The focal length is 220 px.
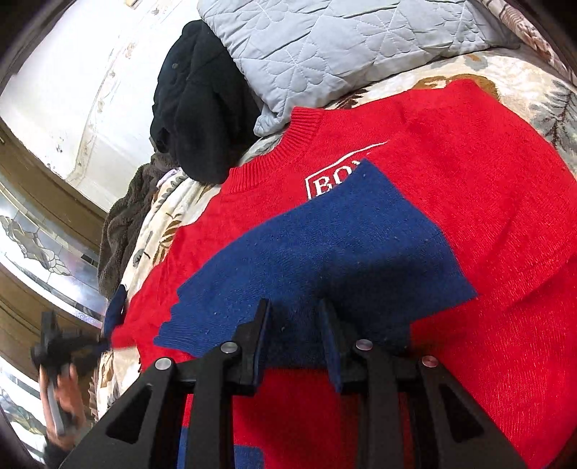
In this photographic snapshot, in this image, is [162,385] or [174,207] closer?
[162,385]

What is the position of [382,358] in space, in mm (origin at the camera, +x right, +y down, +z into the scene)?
(32, 40, 68)

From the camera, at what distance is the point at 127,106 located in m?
0.549

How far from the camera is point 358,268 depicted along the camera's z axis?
0.108m

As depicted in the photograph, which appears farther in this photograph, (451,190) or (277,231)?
(277,231)

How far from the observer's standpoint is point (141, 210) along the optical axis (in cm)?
57.0

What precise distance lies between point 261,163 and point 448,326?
0.224m

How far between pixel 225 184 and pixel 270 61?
189 millimetres

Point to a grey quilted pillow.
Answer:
(343, 47)

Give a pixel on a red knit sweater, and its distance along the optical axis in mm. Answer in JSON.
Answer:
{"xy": [450, 173], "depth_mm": 97}

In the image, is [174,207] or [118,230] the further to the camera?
[118,230]

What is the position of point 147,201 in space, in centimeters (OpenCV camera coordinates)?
(-45.2, -14.3, 57.4)

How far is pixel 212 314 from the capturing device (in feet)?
0.537

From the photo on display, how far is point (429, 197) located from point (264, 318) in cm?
10.7

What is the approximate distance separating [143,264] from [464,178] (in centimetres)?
55.2

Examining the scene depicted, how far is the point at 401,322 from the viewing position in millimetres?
88

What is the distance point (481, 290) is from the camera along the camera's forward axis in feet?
0.220

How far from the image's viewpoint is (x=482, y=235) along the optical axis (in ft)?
0.249

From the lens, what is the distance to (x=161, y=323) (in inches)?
8.55
